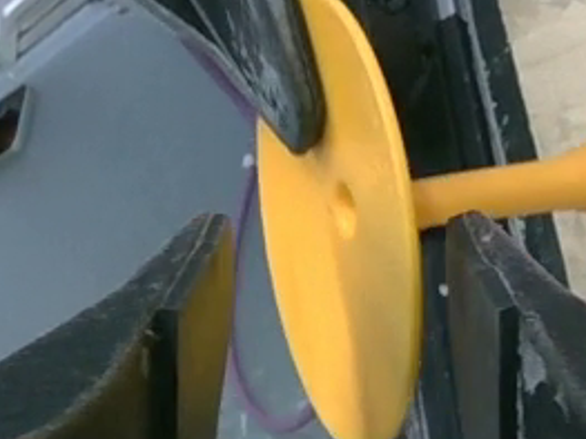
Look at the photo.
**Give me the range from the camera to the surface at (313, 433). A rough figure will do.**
50 centimetres.

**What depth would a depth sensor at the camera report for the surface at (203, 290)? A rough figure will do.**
12 centimetres.

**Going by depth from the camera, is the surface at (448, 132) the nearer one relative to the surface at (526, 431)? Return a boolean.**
False

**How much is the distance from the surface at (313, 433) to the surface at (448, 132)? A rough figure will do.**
17 centimetres.

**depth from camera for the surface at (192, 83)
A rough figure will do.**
70 centimetres.

